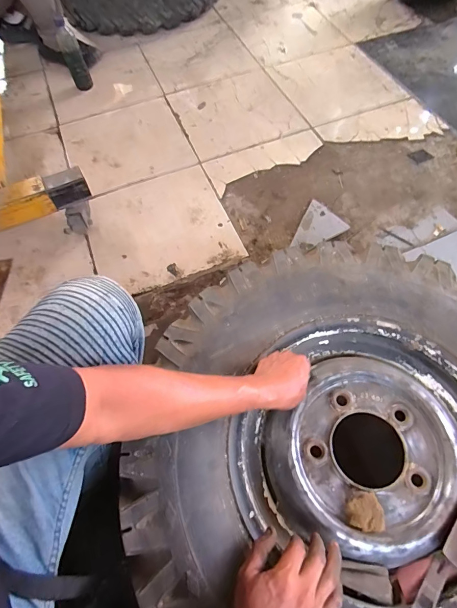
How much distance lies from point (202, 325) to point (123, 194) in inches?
25.84

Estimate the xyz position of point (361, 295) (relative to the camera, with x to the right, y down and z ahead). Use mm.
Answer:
(243, -15, 636)

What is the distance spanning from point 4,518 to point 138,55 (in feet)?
5.26

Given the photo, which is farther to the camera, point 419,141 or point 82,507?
point 419,141

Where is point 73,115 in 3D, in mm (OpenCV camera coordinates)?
(-559, -680, 1259)

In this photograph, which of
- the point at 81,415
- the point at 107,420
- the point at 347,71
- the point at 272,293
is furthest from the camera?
the point at 347,71

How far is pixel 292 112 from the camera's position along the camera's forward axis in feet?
3.94

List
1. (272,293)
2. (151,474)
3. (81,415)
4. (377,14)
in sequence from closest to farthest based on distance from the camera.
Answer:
(81,415)
(151,474)
(272,293)
(377,14)

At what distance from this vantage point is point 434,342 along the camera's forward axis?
0.62 metres

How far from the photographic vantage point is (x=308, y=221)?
986 mm

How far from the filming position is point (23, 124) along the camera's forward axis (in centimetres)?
130.0

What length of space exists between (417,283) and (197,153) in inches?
32.66

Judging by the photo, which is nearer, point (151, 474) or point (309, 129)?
point (151, 474)

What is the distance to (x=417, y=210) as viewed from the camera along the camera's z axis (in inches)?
39.26

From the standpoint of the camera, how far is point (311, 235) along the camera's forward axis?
0.97m

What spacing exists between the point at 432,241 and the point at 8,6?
68.26 inches

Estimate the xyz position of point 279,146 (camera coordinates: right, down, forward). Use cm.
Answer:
(16.6, -51.5, 114.1)

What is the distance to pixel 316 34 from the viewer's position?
149.0 cm

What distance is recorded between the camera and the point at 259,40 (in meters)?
1.44

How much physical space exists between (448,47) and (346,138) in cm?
73.6

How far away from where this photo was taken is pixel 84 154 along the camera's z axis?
1.19m

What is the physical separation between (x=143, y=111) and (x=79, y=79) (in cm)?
27.7

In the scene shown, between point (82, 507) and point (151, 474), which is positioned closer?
point (151, 474)
